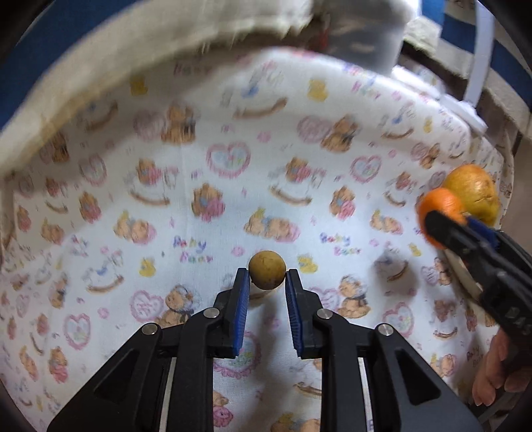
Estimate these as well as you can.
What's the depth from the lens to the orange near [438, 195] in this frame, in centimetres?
10.4

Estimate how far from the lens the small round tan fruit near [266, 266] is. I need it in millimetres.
118

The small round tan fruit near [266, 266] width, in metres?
0.022

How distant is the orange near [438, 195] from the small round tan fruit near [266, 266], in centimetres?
13.0

